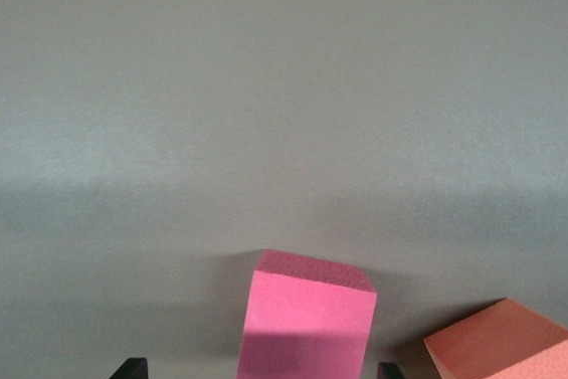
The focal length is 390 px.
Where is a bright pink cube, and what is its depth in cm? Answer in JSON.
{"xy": [307, 332], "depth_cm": 18.6}
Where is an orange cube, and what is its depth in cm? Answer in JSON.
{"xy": [521, 377], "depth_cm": 18.7}
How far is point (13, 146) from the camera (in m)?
0.236
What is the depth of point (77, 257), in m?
0.244
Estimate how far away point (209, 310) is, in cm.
24.7
